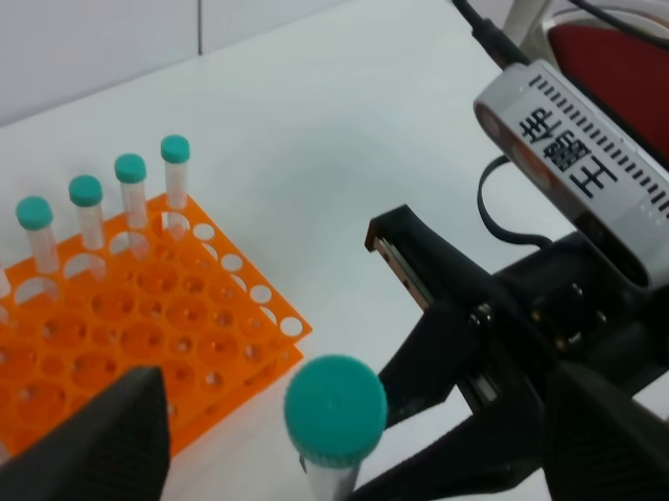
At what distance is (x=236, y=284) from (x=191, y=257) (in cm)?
4.4

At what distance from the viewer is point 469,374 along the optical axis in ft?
0.751

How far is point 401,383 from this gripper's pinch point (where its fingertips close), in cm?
10.2

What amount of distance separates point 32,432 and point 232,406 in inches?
5.12

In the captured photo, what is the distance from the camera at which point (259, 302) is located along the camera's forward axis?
522mm

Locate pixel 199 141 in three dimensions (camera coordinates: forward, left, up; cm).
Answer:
(64.4, 14.2, 11.5)

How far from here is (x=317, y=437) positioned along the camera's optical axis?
0.118 m

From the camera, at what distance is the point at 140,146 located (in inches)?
24.57

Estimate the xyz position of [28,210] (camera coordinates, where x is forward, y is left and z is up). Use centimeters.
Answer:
(41.9, 20.3, 2.9)

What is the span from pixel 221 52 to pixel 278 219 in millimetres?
252

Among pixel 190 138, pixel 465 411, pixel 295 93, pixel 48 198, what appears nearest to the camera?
pixel 465 411

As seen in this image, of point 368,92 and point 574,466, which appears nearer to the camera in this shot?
point 574,466

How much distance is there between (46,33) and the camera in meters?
0.556

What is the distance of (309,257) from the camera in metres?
0.580

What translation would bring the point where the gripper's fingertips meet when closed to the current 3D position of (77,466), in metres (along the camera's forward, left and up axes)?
(-0.037, 0.039, 0.001)

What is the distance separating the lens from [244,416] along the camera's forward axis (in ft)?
1.565

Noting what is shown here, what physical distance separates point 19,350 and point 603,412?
418mm

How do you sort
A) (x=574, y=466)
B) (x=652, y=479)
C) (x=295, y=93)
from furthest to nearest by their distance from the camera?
(x=295, y=93) → (x=574, y=466) → (x=652, y=479)

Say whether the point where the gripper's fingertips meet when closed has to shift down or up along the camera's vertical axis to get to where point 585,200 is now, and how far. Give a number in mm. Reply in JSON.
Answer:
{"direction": "up", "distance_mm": 46}

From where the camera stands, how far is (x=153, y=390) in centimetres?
11.4

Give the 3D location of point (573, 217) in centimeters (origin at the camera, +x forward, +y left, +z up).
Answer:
(19.6, -7.2, 1.1)

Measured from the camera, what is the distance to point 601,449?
0.100 metres

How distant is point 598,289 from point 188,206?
393 mm

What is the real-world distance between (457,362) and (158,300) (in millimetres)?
318

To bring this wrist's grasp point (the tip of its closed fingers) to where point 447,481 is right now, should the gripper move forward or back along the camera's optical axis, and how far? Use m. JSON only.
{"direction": "forward", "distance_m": 0.079}

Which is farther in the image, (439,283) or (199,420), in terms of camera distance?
(199,420)

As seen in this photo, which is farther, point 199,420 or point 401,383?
point 199,420
